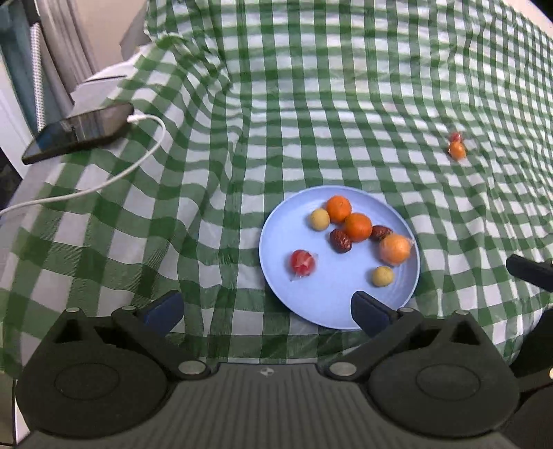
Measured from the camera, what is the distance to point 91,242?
7.05 inches

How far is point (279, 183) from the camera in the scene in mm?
387

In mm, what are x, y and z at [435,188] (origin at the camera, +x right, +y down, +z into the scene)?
(283, -71, 365)

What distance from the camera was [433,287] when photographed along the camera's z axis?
255 mm

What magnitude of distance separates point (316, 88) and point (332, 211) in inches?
14.45

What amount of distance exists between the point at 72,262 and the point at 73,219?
42 millimetres

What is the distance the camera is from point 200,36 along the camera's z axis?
455 mm

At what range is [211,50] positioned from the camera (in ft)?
1.552

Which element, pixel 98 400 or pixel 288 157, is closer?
pixel 98 400

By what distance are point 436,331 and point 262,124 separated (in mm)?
477

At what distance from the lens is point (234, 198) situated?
36.6 cm

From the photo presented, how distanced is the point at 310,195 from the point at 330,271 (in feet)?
0.361

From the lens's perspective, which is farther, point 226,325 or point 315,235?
point 315,235

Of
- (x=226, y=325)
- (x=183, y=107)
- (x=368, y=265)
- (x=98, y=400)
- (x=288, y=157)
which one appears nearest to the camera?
(x=98, y=400)

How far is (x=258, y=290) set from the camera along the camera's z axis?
0.954 feet

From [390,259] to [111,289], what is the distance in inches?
11.63

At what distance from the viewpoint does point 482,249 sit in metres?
0.290

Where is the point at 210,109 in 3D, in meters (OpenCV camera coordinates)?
(-0.113, -0.234, 0.448)

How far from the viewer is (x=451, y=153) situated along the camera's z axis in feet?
1.349

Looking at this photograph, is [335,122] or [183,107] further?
[335,122]

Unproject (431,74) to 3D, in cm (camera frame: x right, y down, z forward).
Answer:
(42.1, -40.4, 47.4)

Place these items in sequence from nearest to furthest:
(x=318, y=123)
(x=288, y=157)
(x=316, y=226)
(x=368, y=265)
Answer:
(x=368, y=265) < (x=316, y=226) < (x=288, y=157) < (x=318, y=123)

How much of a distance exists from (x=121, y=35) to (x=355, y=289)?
3.302ft
